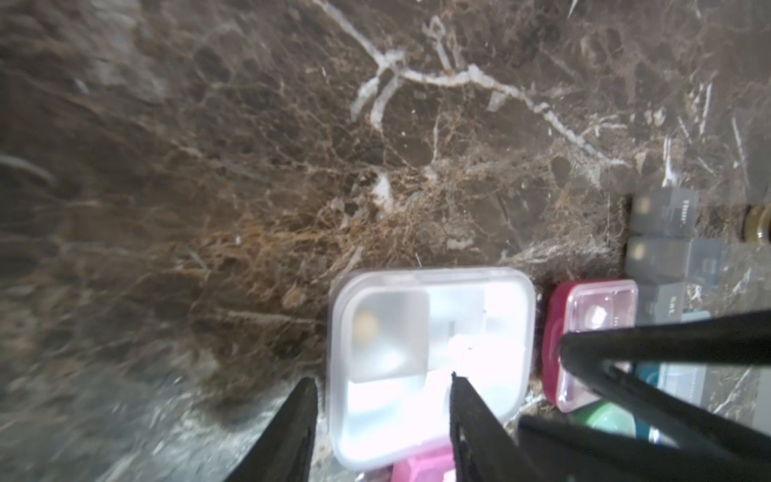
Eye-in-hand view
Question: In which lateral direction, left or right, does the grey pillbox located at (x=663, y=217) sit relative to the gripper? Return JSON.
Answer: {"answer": "right"}

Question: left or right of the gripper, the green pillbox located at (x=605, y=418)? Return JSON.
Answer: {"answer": "right"}

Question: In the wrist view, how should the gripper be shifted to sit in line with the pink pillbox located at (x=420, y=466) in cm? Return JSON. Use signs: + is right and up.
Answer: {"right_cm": 1.6, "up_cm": -4.3}

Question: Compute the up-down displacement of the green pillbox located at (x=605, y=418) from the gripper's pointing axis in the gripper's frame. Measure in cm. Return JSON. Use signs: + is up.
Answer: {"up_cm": -8.3}

